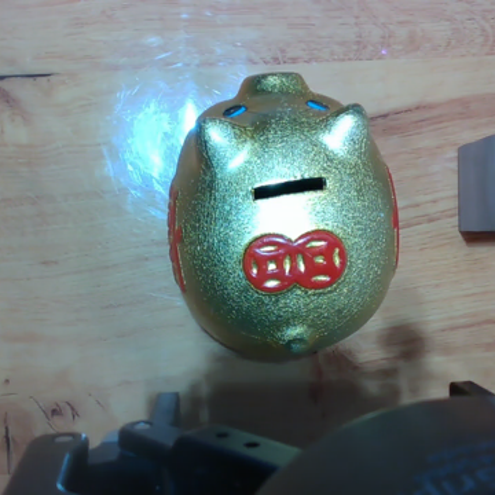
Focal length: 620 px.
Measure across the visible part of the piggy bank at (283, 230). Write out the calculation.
True size ≈ 15.5 cm
Edge pixels: (272, 73), (293, 357)
Apparent size = √((293 − 272)² + (357 − 73)²) = 285 px
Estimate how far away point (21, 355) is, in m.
0.435
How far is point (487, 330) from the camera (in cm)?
42.7
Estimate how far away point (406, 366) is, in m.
0.430
